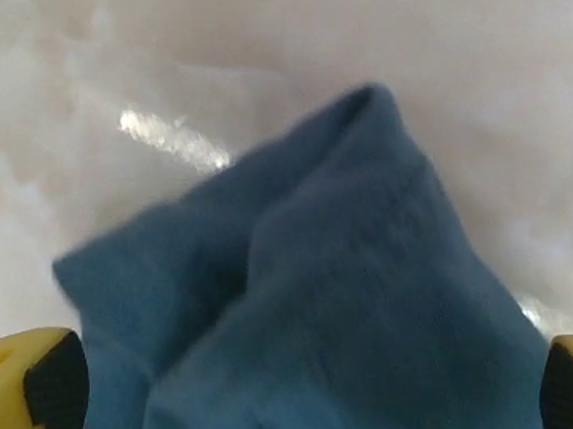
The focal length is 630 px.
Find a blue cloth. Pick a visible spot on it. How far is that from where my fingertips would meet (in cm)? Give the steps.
Where the fingertips would meet: at (313, 364), depth ≈ 9.4 cm
Blue cloth: at (306, 346), depth ≈ 11.1 cm
Ahead = object depth − fingertip depth = 11.1 − 9.4 = 1.7 cm
Right of the fingertips ≈ -0.1 cm
Down from the fingertips ≈ 0.3 cm
Total distance = √(ahead² + right² + down²) = √(1.7² + (-0.1)² + 0.3²) = 1.7 cm
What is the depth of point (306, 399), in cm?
11.1
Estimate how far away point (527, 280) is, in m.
0.140
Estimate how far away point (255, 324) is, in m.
0.112
